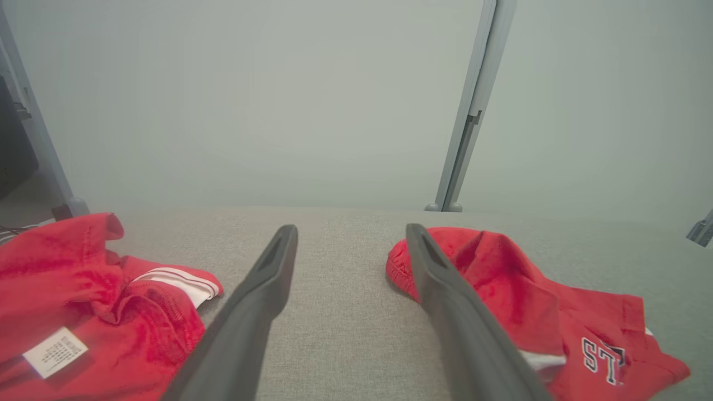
Give me the direct distance from the point at (357,204) to the point at (141,157).
1. 22 in
2. 47 in
1

Estimate the distance from the camera to the point at (58,309).
1. 3 in
2. 2 in
3. 7 in
4. 1 in
3

Compute the norm of the vector from the point at (518,264) to the point at (352,27).
1. 13 in
2. 23 in
2

What's the camera depth reading for the point at (141,157)?
1. 25 in
2. 37 in
1

